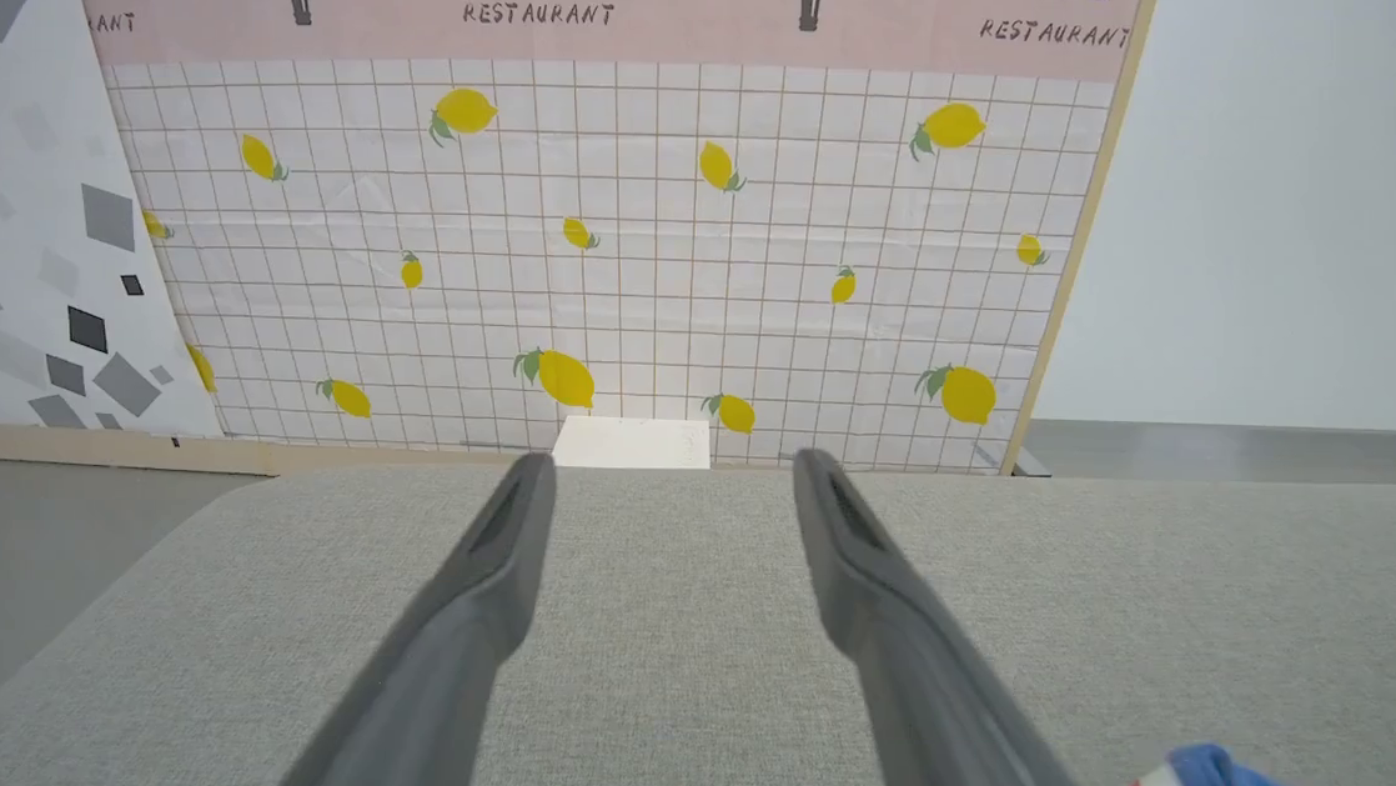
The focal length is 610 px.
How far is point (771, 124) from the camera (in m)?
0.740
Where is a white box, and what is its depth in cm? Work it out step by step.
Location: (633, 441)
Endpoints: (557, 440), (710, 445)
Apparent size = √((710 − 557)² + (445 − 440)²) = 153 px
Actual size ≈ 22.0 cm
Distance from the camera = focal length × actual size / apparent size = 610 × 22.0 / 153 = 87.7 cm
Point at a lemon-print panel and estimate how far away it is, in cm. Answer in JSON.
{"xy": [606, 249], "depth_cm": 82.0}
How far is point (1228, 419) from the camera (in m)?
1.090
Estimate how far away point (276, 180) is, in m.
0.795
